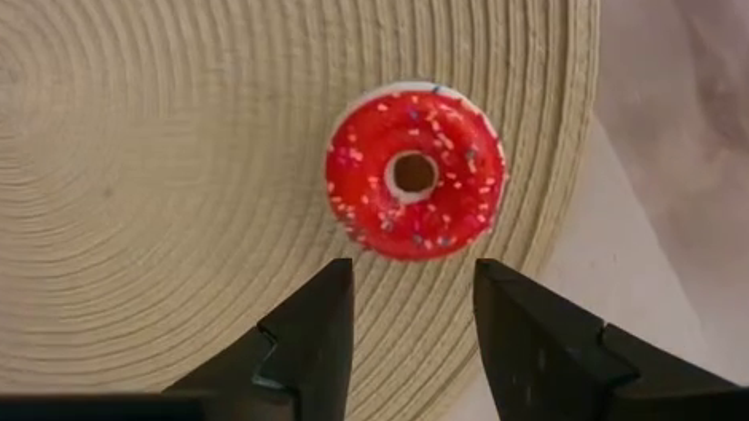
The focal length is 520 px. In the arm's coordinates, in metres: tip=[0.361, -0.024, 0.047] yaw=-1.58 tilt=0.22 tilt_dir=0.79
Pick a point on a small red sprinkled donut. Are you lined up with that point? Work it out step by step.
Small red sprinkled donut: pixel (415, 163)
Where the gripper would land: (433, 245)
Gap right in the picture ≈ -0.005 m
Gap up in the picture ≈ 0.022 m
Picture right, in the arm's axes = (cos(yaw), sin(yaw)) = (cos(-1.58), sin(-1.58)) = (-0.009, -1.000)
Picture up, in the arm's axes = (-sin(yaw), cos(yaw)) = (1.000, -0.009)
Move = gap right × picture right + gap up × picture up = -0.005 × (-0.009, -1.000) + 0.022 × (1.000, -0.009) = (0.022, 0.005) m
New position = tip + move = (0.361, -0.024) + (0.022, 0.005) = (0.383, -0.019) m
Distance to move = √(0.022² + 0.005²) = 0.023 m
Lined up (within 0.02 m)? 0.023 ≥ 0.02, so no
